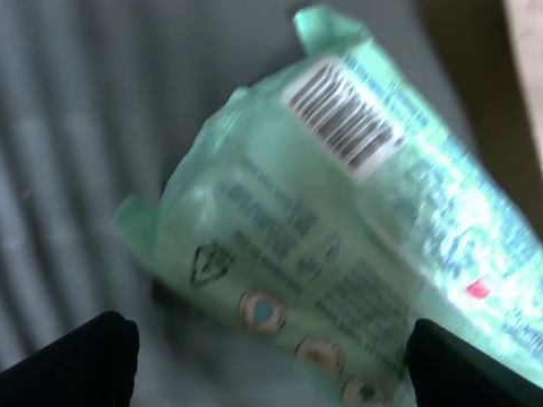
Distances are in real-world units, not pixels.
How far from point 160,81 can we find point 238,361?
8.7 cm

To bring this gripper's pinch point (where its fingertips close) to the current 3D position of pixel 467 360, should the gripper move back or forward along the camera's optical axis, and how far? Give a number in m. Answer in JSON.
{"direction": "back", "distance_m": 0.023}

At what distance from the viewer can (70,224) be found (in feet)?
0.33

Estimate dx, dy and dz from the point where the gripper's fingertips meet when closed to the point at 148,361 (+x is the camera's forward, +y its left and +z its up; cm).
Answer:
(1.7, 3.6, -1.4)

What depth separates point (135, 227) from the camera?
0.10 meters

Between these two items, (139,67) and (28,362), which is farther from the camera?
(139,67)

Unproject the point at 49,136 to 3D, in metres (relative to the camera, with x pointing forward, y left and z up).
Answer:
(0.095, 0.058, 0.018)

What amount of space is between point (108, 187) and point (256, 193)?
0.138 feet

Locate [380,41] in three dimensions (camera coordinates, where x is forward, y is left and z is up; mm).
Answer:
(103, -31, 45)

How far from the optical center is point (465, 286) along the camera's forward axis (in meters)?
0.10

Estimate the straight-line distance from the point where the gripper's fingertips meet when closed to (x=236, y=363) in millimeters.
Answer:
29

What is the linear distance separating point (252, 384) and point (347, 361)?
1.53 inches

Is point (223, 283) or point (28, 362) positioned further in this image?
point (223, 283)

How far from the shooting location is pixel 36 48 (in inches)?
3.54

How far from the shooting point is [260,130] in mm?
90

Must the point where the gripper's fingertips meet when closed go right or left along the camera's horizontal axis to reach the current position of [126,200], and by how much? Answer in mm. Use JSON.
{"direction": "left", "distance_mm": 38}

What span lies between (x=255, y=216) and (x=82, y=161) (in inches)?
1.94

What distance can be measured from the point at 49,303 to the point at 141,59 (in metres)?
0.07

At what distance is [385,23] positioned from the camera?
10.2 cm

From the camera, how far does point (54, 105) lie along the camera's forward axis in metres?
0.09

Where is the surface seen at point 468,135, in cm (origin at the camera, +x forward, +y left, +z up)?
(11.1, -6.0, 2.1)

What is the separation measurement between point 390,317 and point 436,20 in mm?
83

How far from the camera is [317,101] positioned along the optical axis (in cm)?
8.9

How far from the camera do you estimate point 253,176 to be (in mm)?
89
